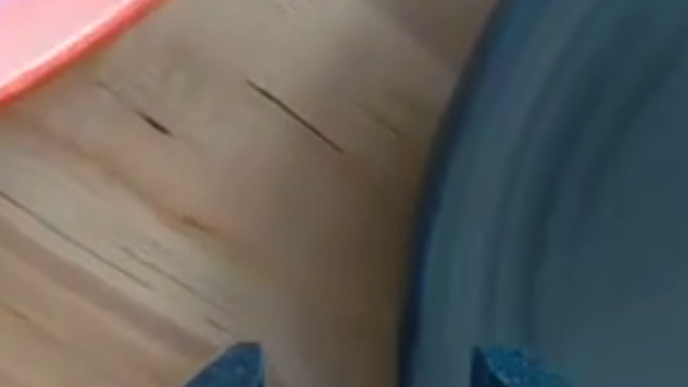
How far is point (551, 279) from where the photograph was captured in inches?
5.80

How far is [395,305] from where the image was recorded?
0.486 feet

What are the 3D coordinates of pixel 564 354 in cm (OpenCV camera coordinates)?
(3.9, 2.9, 15.1)

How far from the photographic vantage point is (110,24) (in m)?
0.090

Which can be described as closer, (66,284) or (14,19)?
(14,19)

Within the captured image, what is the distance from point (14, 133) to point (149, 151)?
20 millimetres

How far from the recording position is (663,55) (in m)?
0.142

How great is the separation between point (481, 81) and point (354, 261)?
0.118ft

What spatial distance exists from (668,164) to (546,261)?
2.7 cm

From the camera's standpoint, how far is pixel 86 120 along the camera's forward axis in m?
0.123

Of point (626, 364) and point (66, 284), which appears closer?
point (66, 284)

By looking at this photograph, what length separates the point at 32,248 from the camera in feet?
0.410

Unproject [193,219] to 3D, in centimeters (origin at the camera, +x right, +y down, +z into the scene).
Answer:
(-2.4, 0.4, 13.2)

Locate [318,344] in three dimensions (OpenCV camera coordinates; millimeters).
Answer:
(-5, 26, 144)

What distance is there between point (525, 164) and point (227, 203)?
49 millimetres

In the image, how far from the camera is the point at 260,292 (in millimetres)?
139

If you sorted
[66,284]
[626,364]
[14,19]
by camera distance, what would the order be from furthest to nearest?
[626,364]
[66,284]
[14,19]

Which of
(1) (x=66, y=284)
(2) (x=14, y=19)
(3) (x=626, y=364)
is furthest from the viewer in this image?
(3) (x=626, y=364)

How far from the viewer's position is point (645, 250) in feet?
0.499

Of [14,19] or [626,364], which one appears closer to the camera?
[14,19]

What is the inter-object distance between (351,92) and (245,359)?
5.4 centimetres

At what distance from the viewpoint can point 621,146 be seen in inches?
5.72

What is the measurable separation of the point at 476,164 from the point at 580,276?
0.029 meters
